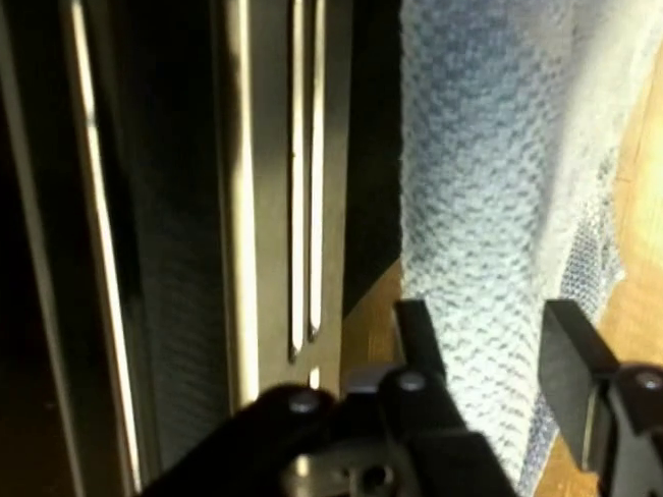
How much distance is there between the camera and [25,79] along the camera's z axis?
133 millimetres

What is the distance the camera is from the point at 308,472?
114 mm

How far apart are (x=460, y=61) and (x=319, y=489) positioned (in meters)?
0.11

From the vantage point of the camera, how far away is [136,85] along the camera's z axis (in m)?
0.14

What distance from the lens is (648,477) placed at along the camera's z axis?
10.1 cm

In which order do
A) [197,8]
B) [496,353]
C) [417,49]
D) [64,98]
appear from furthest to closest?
[496,353] > [417,49] > [197,8] > [64,98]

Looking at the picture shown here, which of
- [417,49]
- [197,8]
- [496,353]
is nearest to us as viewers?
[197,8]

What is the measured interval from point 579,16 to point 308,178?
8.5 centimetres

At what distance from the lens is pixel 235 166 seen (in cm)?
17.8

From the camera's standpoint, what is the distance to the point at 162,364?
0.17m

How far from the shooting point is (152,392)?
168 millimetres

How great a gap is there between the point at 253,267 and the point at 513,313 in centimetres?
7.3

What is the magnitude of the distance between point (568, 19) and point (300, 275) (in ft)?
0.33

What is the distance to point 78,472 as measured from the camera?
0.566 feet

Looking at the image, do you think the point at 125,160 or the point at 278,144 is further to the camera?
the point at 278,144

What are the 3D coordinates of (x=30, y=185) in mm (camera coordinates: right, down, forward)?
(-56, -12, 142)

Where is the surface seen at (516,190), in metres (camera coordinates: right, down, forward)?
(0.048, -0.015, 0.193)

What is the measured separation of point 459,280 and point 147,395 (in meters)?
0.09

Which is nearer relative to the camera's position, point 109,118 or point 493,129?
point 109,118

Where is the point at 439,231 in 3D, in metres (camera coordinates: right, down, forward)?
(0.028, -0.004, 0.196)

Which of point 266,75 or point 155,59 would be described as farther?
point 266,75

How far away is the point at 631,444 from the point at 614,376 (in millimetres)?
20

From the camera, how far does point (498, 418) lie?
0.22 meters
